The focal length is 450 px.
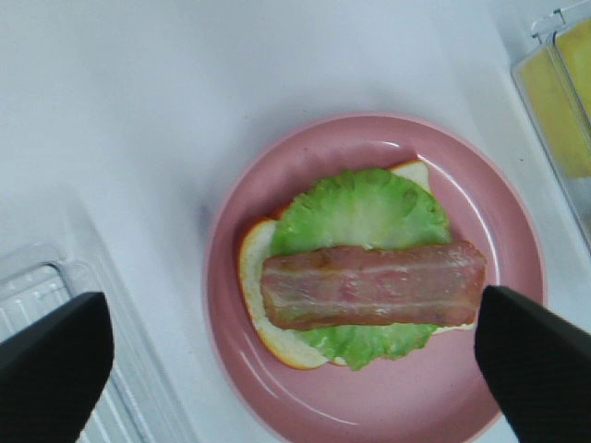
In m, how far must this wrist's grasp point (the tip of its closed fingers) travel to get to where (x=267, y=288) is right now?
0.141

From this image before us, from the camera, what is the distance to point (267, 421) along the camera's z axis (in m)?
0.260

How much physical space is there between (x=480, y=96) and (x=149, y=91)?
0.719 feet

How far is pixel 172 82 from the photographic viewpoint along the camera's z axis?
0.944 feet

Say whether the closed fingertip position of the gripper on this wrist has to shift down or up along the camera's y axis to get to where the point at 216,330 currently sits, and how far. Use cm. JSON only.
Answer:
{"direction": "down", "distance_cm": 4.3}

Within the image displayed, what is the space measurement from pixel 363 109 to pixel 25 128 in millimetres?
210

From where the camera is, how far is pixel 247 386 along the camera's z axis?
26.7cm

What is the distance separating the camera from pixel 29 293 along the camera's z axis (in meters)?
0.275

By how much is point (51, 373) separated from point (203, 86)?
22.5 cm

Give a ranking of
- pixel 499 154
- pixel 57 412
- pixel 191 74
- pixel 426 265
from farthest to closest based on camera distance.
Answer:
pixel 499 154, pixel 191 74, pixel 426 265, pixel 57 412

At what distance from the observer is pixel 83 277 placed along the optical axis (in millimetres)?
279

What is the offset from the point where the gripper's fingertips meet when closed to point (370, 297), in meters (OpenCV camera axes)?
(0.045, 0.024, 0.143)

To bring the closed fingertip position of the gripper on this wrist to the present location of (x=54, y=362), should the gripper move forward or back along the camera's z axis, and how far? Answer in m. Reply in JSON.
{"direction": "back", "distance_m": 0.027}

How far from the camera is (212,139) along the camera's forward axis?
29.0cm

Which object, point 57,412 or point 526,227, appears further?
point 526,227

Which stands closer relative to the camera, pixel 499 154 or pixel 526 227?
pixel 526 227

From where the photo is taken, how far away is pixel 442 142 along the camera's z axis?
0.279 metres

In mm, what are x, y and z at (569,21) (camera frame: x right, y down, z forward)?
(164, -107, 274)

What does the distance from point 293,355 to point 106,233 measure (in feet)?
0.444

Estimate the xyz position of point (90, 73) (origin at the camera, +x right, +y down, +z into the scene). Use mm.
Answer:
(-125, -79, 282)

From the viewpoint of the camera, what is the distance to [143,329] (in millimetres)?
283

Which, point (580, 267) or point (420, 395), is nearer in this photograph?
point (420, 395)

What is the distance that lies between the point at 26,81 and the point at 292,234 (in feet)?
0.608

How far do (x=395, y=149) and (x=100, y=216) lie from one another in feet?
0.616

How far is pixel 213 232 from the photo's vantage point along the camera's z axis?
26.0 cm

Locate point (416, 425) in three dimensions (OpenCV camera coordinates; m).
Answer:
(0.077, 0.140, 0.287)

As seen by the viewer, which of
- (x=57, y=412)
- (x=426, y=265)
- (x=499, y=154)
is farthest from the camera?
(x=499, y=154)
